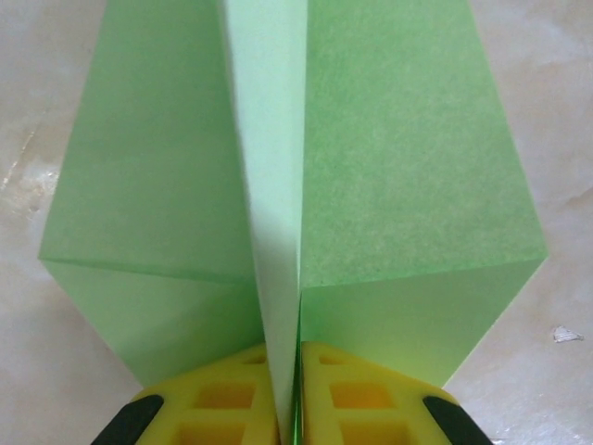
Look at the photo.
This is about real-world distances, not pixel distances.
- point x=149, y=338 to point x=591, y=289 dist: 5.2 inches
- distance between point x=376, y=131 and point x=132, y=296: 2.7 inches
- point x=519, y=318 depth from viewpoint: 4.4 inches
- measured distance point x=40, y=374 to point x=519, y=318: 5.4 inches
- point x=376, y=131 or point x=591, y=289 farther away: point x=591, y=289
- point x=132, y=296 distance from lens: 3.2 inches
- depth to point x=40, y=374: 3.6 inches
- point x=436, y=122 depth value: 3.6 inches
